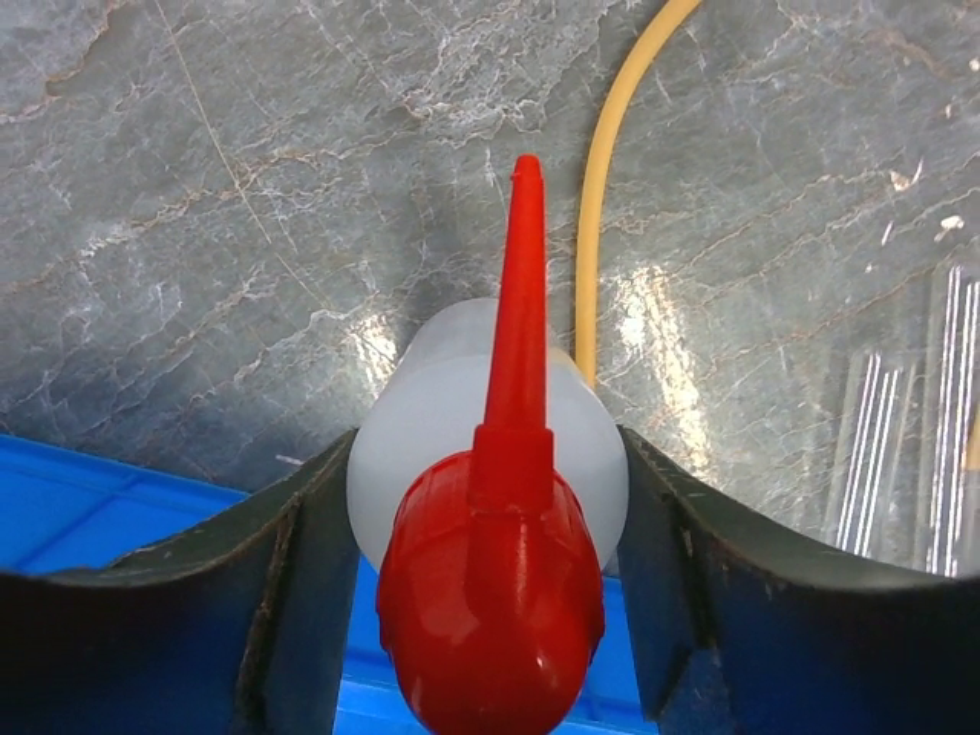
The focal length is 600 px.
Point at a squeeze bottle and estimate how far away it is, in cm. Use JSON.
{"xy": [487, 463], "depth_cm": 8.2}
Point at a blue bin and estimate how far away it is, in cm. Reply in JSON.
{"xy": [72, 509], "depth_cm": 18.3}
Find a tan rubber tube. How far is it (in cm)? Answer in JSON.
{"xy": [590, 253], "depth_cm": 20.4}
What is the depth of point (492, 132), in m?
0.198
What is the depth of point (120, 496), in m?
0.195
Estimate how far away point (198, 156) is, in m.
0.198
